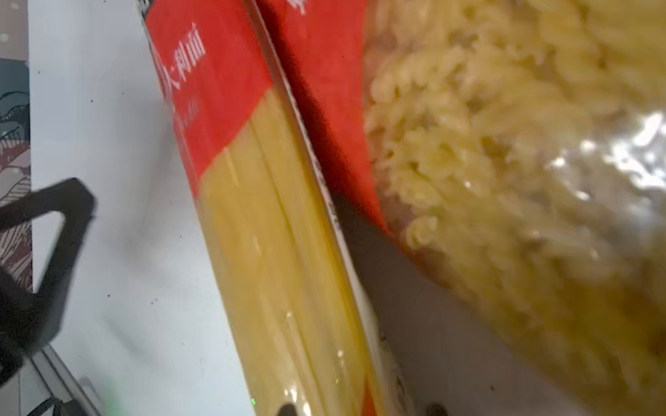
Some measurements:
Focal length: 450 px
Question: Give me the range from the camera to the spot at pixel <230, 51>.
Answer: 0.127 m, roughly.

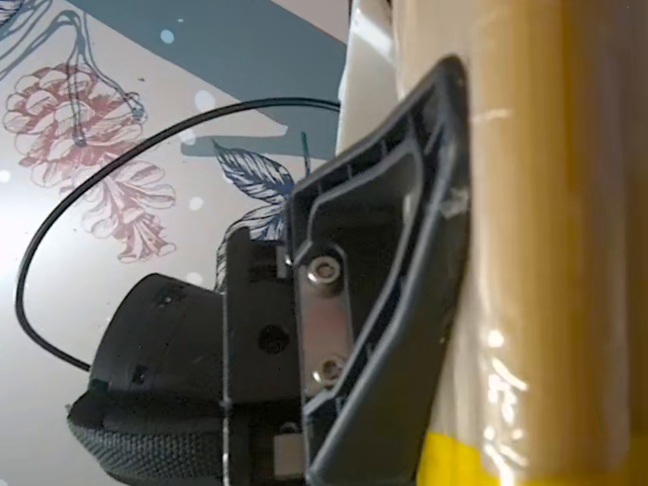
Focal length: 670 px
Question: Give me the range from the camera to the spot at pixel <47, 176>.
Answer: 0.654 m, roughly.

